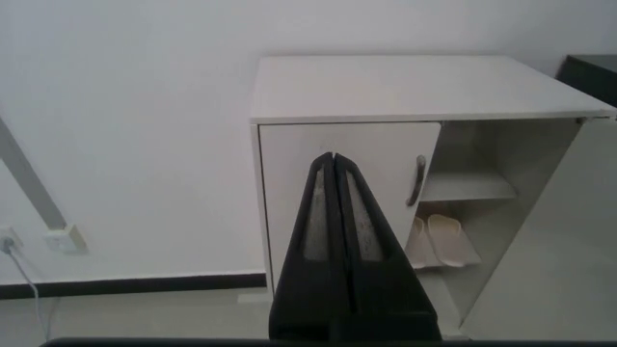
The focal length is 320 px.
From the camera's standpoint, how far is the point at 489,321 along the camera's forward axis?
0.668m

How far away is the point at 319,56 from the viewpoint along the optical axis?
1.766 feet

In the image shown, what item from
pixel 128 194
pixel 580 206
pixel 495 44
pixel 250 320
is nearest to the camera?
pixel 580 206

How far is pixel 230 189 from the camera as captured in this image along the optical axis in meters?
0.726

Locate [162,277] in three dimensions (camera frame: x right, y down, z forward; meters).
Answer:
(-0.412, 0.282, 0.891)

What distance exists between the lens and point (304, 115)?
1.150ft

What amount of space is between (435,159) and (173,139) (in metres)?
0.537

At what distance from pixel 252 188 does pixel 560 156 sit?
0.572 metres

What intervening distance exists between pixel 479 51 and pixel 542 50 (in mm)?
126

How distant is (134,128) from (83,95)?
3.94 inches

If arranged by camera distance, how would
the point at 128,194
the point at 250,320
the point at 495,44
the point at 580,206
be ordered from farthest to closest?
the point at 250,320 → the point at 128,194 → the point at 495,44 → the point at 580,206

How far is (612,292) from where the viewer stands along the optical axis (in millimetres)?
475

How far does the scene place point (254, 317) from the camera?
87.4 cm

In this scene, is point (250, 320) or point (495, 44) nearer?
point (495, 44)

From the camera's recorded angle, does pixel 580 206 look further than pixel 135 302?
No

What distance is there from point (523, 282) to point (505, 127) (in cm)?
28.9

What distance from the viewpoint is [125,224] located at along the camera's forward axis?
30.15 inches

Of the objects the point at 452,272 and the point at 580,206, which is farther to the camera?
the point at 452,272

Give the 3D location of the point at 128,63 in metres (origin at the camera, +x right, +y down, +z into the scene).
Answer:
(-0.314, -0.202, 0.549)

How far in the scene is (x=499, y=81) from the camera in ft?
1.500

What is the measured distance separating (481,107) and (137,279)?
3.058 feet

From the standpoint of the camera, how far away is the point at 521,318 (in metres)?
0.608

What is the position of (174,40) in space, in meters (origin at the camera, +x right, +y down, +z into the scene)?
(-0.228, -0.234, 0.533)
